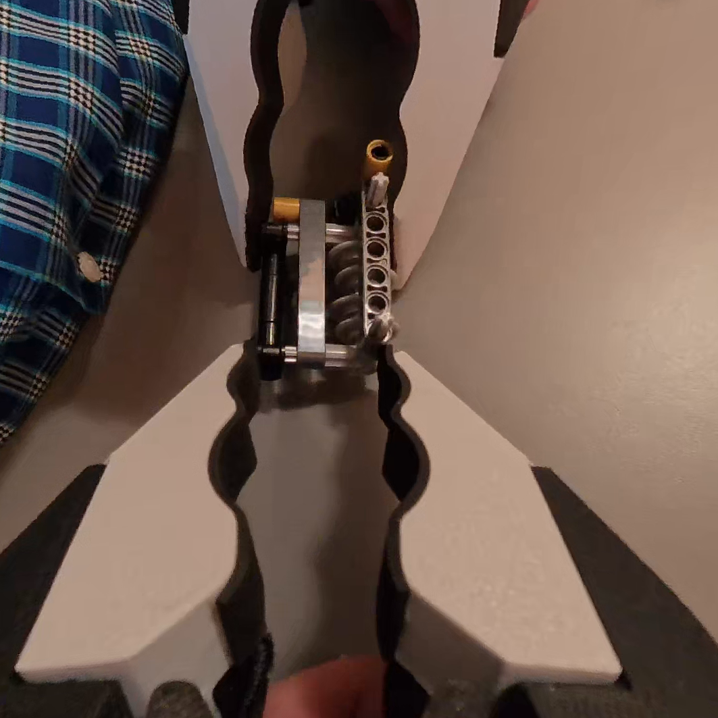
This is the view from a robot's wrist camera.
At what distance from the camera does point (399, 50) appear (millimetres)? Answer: 218 millimetres
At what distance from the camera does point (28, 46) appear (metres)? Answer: 0.16 metres
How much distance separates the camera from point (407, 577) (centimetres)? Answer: 7 centimetres
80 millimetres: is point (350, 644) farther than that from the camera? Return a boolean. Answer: True
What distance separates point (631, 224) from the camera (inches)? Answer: 7 inches
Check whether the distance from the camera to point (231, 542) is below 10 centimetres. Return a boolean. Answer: True
